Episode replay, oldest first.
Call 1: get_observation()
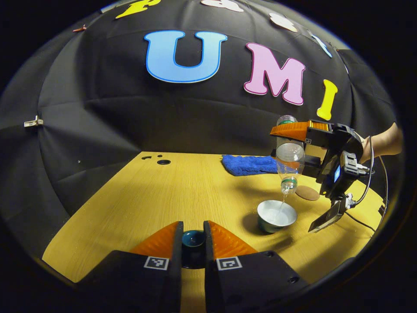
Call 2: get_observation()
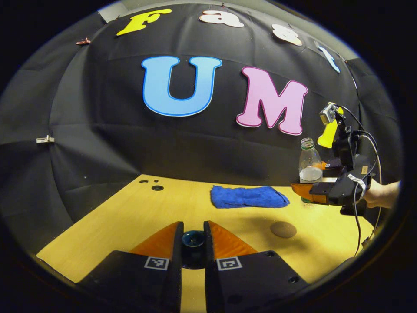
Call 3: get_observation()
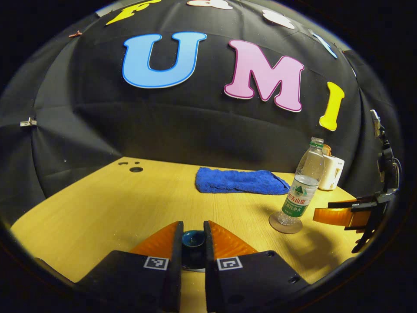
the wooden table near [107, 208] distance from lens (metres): 0.236
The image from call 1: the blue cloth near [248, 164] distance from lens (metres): 0.506
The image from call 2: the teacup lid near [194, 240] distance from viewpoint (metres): 0.110
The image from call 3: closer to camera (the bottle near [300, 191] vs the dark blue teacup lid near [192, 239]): dark blue teacup lid
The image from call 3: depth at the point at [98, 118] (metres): 0.448
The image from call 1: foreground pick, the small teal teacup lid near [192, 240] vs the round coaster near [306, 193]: small teal teacup lid
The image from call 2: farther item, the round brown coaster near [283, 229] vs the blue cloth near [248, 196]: blue cloth
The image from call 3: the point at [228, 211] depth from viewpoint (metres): 0.312
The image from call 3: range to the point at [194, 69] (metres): 0.395
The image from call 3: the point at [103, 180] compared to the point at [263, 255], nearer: point at [263, 255]
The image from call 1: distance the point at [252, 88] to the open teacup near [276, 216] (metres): 0.524
